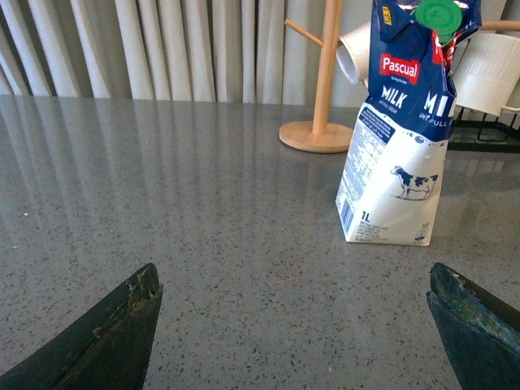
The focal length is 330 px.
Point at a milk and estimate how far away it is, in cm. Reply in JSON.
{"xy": [398, 138], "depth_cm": 23.3}
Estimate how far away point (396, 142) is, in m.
0.235
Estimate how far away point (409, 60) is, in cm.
22.6
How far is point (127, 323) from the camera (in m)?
0.078
